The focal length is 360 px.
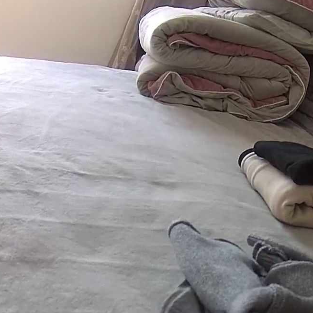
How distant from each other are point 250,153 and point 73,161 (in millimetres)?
261

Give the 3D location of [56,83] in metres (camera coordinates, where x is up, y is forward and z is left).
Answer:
(0.204, 0.928, 0.273)

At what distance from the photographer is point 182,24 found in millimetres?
913

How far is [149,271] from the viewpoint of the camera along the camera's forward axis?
27.1 cm

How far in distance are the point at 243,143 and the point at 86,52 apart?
6.033 feet

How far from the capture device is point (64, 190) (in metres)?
0.376

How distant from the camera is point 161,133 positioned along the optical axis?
0.649 meters

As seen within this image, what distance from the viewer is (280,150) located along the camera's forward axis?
45.7cm

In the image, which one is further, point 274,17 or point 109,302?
point 274,17

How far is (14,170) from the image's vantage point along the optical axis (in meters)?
0.395

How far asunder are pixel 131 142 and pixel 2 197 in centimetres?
26.9

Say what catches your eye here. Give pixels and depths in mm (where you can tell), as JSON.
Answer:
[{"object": "crumpled grey knit garment", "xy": [287, 302]}, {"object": "grey bed sheet", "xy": [0, 207], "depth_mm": 316}, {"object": "pillow", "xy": [278, 1], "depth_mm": 907}]

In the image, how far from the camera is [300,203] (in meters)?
0.418

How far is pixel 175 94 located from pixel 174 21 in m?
0.202

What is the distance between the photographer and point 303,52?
3.468 ft

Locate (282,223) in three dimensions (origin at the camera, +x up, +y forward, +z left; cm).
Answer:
(-8.0, 40.8, -15.2)

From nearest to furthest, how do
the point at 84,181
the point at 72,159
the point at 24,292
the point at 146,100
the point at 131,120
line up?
the point at 24,292 → the point at 84,181 → the point at 72,159 → the point at 131,120 → the point at 146,100

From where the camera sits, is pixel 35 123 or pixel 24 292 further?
pixel 35 123
